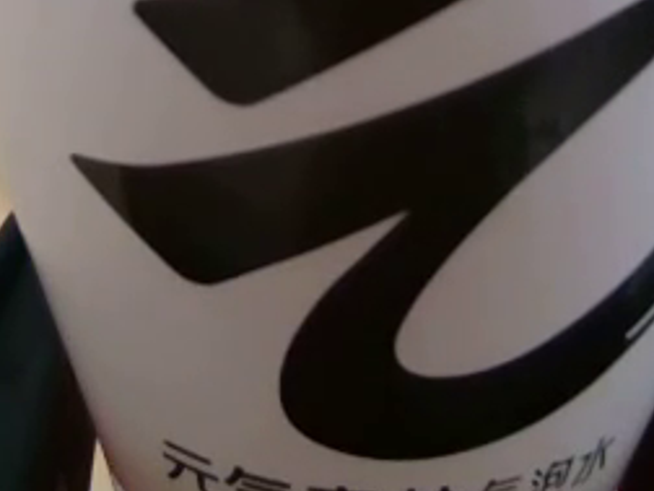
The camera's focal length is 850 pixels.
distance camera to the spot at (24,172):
0.065 m.
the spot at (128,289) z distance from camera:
0.067 m.
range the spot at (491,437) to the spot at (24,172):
0.044 m.
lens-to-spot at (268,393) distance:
0.069 m.
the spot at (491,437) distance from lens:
0.072 m.
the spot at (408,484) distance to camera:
0.075 m.
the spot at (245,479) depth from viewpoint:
0.076 m.
